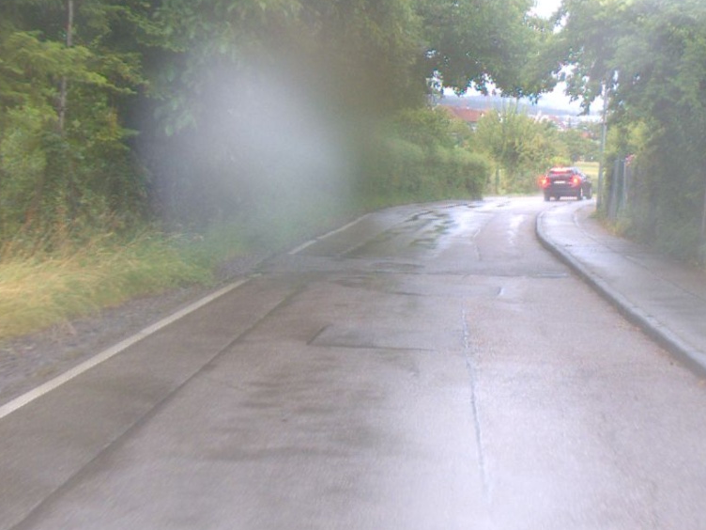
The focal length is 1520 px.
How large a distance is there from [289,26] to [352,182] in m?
25.8

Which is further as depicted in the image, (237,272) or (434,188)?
(434,188)

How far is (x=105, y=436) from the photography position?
869 cm

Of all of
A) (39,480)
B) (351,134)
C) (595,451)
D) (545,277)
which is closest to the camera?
(39,480)

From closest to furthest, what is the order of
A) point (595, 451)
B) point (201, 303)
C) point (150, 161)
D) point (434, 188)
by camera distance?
point (595, 451) < point (201, 303) < point (150, 161) < point (434, 188)

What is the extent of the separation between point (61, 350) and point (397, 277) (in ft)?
30.7

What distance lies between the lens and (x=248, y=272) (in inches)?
839

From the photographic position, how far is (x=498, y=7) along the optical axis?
37.3 m

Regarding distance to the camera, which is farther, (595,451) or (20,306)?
(20,306)

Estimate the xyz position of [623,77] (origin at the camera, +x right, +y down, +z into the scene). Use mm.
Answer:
(3953, -2598, 21819)

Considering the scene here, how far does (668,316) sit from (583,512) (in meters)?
8.74

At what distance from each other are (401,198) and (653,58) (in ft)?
89.8

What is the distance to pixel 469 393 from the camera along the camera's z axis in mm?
10683

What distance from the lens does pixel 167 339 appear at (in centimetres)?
1381

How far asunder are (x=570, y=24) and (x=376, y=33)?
152 inches

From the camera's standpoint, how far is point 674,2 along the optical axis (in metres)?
22.4

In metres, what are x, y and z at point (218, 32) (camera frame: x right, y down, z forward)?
(-1.66, -2.75, 18.90)

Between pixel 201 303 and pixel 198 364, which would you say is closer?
pixel 198 364

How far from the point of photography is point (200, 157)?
2190 centimetres

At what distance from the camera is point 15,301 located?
1274cm

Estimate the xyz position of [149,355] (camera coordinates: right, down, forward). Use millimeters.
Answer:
(-1608, 681, 12397)

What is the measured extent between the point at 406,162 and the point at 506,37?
10.8 m

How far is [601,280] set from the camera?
66.9 ft
